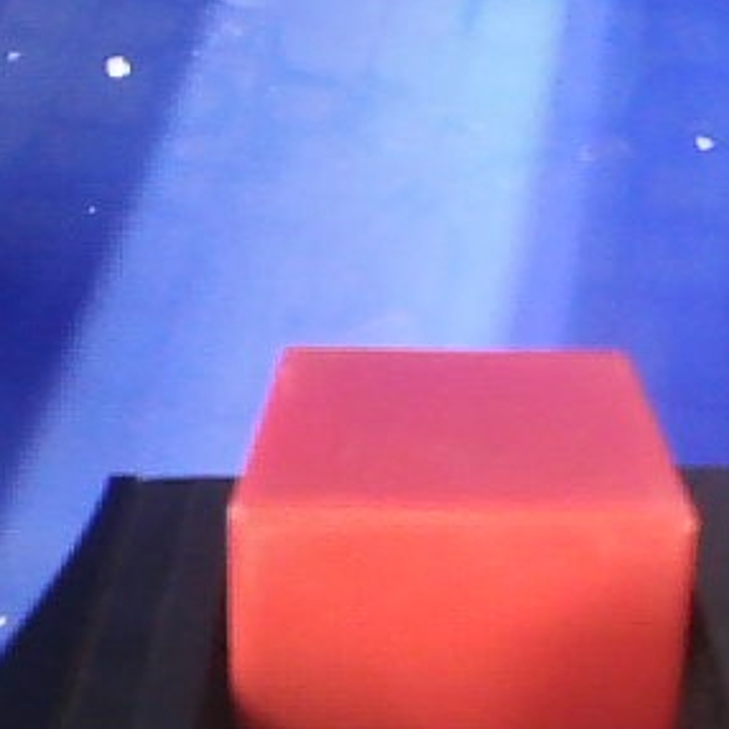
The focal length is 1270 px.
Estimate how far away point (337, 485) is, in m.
0.085
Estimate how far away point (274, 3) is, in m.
0.432
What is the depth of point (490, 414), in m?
0.099
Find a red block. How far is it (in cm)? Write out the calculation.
Location: (462, 528)
Endpoints: (230, 610), (686, 610)
Span in the image = 686 − 230 = 456 px
Real span ≈ 3.1 cm
Distance from the camera = focal length × real span ÷ span in the image = 1270 × 3.1 ÷ 456 = 8.6 cm
